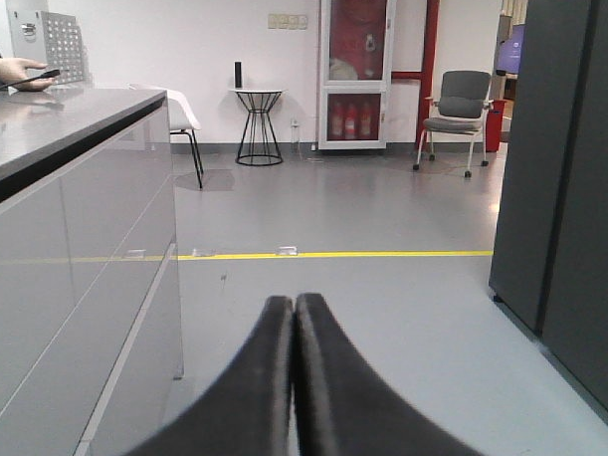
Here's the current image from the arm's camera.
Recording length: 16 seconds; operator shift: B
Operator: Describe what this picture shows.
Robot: A room with a smooth grey floor crossed by a yellow line, with a counter on the left, a tall dark unit on the right, and chairs, a small round table and a cabinet near the back wall.
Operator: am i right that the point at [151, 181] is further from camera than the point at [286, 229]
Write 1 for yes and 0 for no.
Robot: 0
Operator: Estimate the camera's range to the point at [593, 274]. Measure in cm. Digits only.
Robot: 152.8
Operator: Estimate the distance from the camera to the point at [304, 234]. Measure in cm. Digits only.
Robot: 292.0
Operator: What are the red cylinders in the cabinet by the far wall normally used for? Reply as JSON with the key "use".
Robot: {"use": "putting out fires"}
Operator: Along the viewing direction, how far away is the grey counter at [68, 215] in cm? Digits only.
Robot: 65.8
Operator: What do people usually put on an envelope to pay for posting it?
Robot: A postage stamp
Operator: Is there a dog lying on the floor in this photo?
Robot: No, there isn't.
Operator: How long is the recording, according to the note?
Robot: The recording is 16 seconds long.
